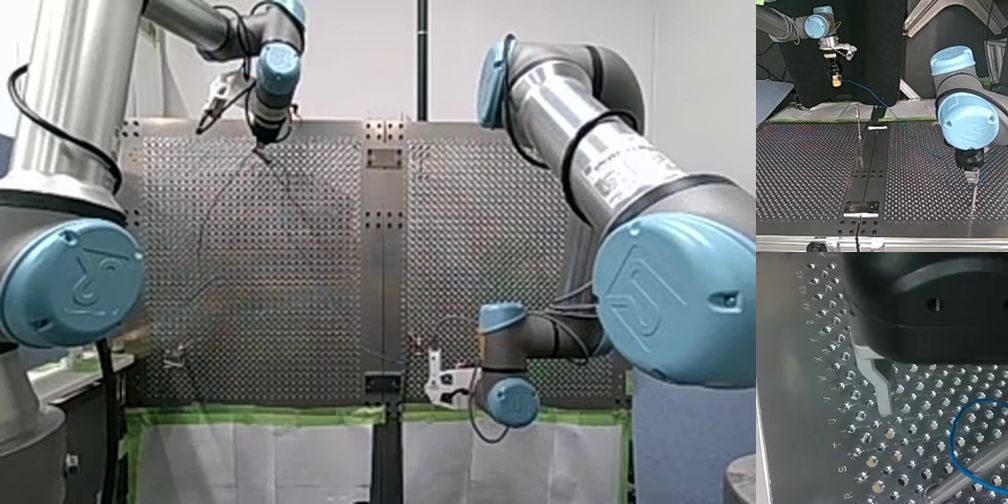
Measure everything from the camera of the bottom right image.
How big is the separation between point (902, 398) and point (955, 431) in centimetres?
5.6

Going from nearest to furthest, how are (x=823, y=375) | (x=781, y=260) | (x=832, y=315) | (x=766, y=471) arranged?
(x=766, y=471) → (x=823, y=375) → (x=832, y=315) → (x=781, y=260)

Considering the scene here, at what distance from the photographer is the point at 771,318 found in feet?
1.051

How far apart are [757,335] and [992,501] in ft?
0.790

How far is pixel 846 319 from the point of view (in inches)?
13.29

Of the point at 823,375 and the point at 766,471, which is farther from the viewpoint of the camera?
the point at 823,375

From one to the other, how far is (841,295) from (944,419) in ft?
0.524

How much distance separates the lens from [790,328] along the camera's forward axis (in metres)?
0.319

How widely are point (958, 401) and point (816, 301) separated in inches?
6.51

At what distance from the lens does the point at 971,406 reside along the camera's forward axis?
316 mm

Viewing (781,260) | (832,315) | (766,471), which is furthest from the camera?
(781,260)

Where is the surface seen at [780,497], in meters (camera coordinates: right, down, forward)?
(-0.069, 0.082, 0.245)

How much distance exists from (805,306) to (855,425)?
0.126 meters

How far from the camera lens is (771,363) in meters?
0.297

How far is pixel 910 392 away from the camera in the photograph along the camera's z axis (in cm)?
31.0

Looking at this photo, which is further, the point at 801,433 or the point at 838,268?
the point at 838,268

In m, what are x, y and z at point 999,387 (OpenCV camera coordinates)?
(0.118, 0.009, 0.334)

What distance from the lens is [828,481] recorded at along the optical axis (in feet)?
0.840

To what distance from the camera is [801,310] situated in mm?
332

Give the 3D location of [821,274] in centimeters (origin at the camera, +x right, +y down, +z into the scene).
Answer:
(-6.0, -10.4, 36.0)

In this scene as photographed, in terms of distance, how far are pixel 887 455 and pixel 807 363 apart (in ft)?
0.343

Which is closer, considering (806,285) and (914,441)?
(914,441)

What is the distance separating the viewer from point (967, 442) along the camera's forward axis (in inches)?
11.64
